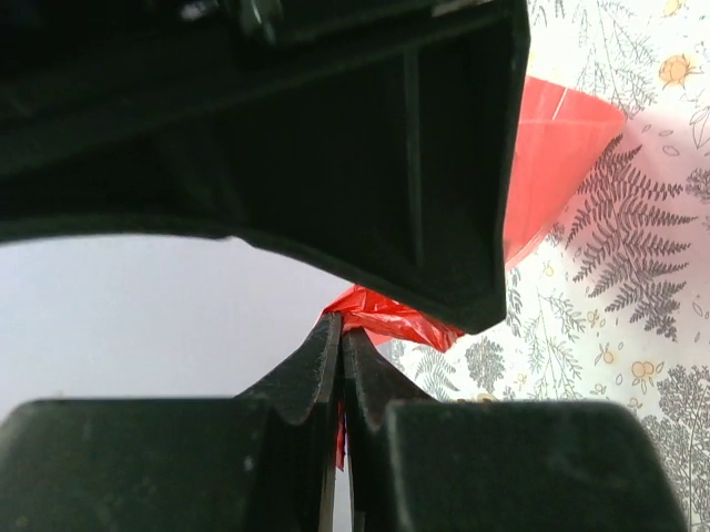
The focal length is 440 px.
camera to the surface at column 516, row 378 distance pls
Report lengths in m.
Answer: ~0.424 m
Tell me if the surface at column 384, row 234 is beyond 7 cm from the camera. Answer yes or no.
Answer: yes
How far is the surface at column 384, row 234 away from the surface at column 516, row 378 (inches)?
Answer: ~15.1 in
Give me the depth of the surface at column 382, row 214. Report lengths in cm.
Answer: ~9.1 cm
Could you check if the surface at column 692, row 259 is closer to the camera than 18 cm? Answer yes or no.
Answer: no
